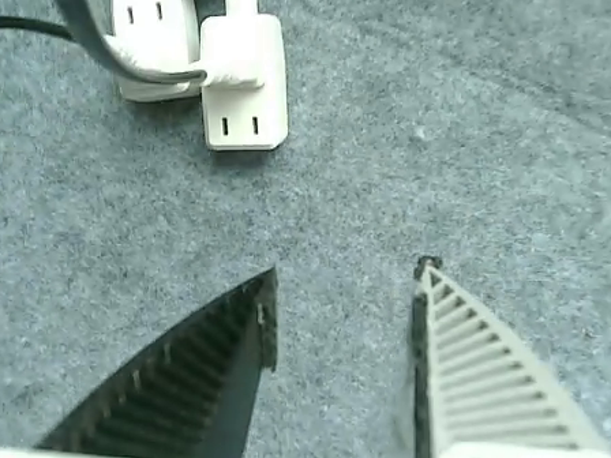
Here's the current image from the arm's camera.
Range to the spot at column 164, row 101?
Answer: That's 26.0 cm.
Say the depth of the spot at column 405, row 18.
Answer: The depth is 23.3 cm.
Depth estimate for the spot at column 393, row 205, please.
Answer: About 24.4 cm.
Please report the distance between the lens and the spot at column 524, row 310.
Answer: I'd say 23.8 cm.
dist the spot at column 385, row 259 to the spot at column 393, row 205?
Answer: approx 2.2 cm
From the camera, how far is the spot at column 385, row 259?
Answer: The camera is 24.7 cm from the spot at column 385, row 259.
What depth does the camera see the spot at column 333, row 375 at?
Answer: 25.9 cm from the camera.
